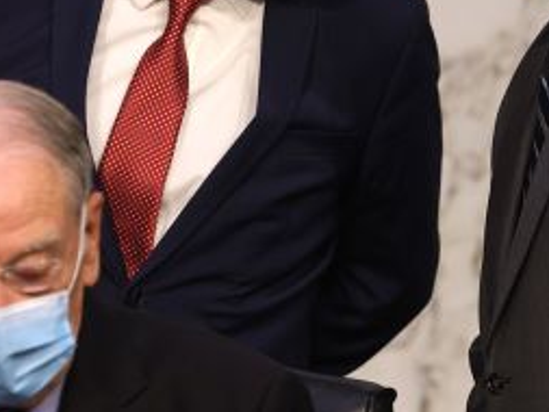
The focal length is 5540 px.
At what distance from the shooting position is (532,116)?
22.2ft

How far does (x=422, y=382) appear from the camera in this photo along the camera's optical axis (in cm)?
1007

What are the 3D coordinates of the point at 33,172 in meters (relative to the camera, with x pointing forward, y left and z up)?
(6.21, 0.27, 0.04)

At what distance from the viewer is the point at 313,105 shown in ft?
24.6

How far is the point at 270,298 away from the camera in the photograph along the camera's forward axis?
7.46 metres

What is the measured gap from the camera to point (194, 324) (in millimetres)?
6982

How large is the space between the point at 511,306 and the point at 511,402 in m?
0.11

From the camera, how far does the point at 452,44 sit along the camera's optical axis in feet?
33.0

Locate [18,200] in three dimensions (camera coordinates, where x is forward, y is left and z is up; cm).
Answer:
(618, 29, 1)

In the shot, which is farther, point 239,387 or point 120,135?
point 120,135

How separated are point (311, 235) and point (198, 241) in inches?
10.2

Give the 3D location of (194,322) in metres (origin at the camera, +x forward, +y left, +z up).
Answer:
(7.32, 0.11, -0.15)

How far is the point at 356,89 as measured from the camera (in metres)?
7.62

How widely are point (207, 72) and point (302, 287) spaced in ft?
1.05

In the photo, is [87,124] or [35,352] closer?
[35,352]

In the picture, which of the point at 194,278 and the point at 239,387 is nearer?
the point at 239,387

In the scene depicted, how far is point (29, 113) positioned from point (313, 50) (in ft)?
4.37

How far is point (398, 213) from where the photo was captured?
7.80 meters

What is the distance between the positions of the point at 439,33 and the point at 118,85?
2.63 metres

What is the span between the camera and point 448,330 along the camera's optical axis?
10.1 m

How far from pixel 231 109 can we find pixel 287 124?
0.10m
